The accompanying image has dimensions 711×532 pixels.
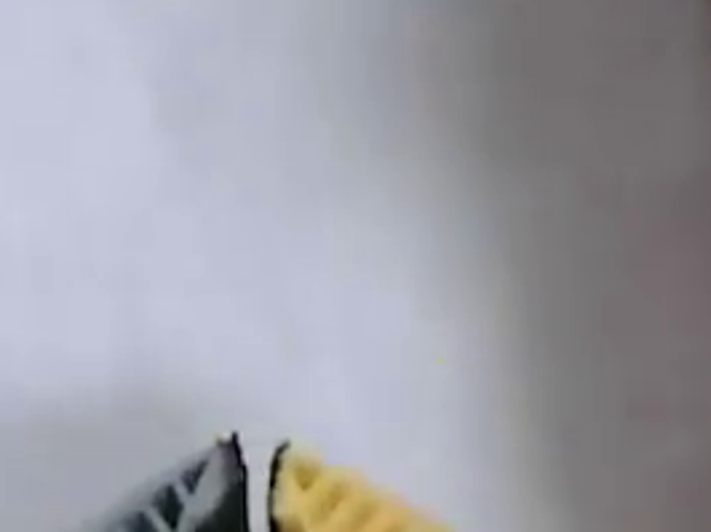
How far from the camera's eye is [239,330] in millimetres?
178

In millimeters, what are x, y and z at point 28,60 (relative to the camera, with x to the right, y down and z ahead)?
(-49, -31, 181)

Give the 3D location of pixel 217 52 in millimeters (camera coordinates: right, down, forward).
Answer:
(-21, -32, 181)

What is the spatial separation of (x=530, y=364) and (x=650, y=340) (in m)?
0.018

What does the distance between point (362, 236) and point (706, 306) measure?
0.166ft

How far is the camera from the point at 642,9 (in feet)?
0.585

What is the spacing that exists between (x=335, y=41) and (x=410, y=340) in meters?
0.046

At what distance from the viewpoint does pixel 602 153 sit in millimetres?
178

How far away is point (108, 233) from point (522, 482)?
0.232 feet

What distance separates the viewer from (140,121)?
18.0 centimetres

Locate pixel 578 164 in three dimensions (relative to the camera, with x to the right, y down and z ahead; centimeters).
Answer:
(3.3, -1.5, 17.8)

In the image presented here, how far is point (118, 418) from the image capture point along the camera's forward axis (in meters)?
0.175

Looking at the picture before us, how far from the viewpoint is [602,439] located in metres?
0.176

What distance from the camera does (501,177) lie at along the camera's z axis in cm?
17.8

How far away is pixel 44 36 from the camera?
0.594 ft

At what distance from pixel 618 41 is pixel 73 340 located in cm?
9.1

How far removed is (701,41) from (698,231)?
0.091 ft

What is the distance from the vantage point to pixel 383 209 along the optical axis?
0.178 metres
